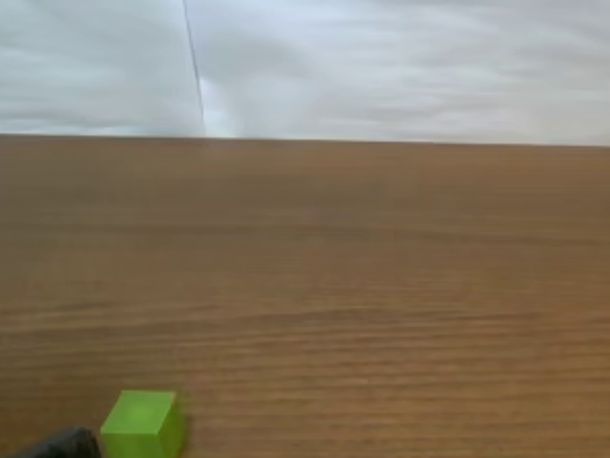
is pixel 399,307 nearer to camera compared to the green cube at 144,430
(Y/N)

N

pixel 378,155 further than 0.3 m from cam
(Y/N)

Y

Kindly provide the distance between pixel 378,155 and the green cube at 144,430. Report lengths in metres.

0.370

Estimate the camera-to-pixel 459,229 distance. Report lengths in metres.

0.496

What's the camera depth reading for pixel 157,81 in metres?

0.664

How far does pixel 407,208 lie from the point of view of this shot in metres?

0.531

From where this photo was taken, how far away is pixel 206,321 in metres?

0.425

